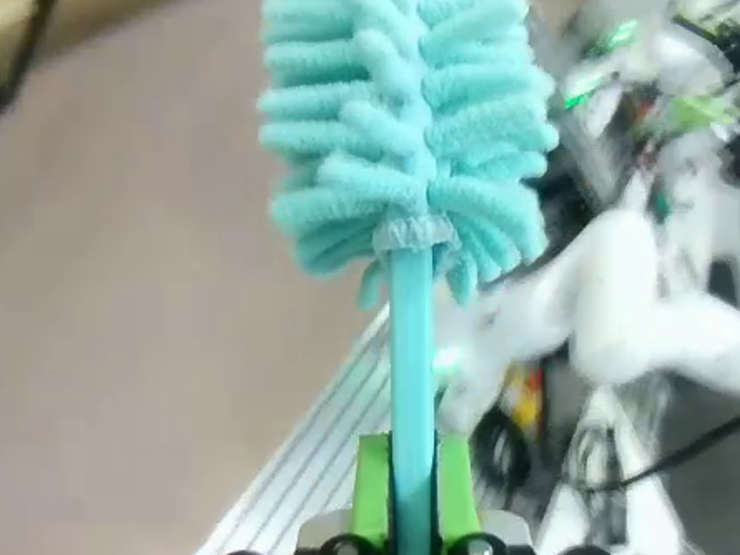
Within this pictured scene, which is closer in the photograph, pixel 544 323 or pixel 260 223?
pixel 260 223

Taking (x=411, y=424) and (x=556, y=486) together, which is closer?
(x=411, y=424)

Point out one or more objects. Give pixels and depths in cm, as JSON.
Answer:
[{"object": "duster", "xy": [404, 93], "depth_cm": 12.2}]

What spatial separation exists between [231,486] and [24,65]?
16.87 inches

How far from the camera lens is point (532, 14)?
161.2cm

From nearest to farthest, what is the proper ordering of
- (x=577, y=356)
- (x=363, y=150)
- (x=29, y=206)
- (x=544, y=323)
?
(x=363, y=150) < (x=29, y=206) < (x=577, y=356) < (x=544, y=323)

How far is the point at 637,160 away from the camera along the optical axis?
6.512ft

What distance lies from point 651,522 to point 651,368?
2.319ft

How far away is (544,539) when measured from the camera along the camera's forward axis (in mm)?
937

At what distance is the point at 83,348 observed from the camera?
0.49 m

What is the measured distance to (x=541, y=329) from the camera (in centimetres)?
83.6

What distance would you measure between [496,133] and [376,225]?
33 mm

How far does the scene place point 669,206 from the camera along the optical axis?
1.85 metres

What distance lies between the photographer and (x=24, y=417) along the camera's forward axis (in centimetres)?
43.9

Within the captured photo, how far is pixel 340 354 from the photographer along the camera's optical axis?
0.69 metres

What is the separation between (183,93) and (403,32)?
576 millimetres

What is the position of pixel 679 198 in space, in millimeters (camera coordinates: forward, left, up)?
(2143, -1203, 326)

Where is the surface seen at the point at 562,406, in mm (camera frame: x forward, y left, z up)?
(1108, -372, -247)
